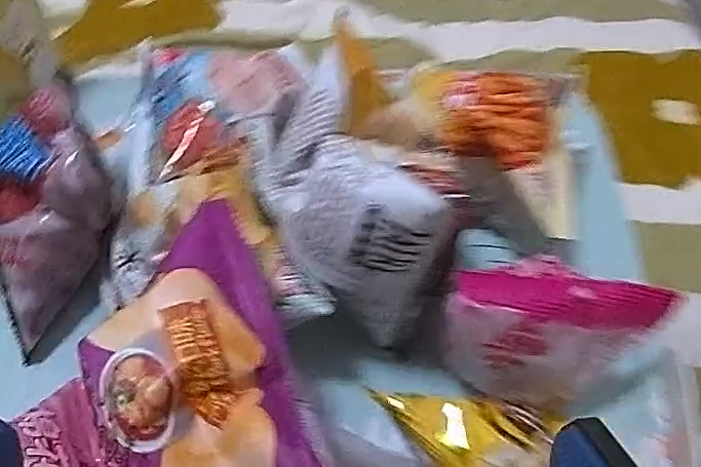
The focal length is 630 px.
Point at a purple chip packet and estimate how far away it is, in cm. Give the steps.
Location: (202, 418)
Edges: (103, 432), (291, 364)
Apparent size = sqrt((291 - 103)^2 + (432 - 364)^2) = 200 px
Physical size ≈ 6.7 cm
Distance = focal length * physical size / apparent size = 630 * 6.7 / 200 = 21.1 cm
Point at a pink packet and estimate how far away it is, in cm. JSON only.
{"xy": [533, 331], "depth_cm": 21.9}
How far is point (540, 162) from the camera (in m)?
0.283
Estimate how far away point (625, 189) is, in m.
0.577
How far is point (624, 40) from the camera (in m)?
0.709
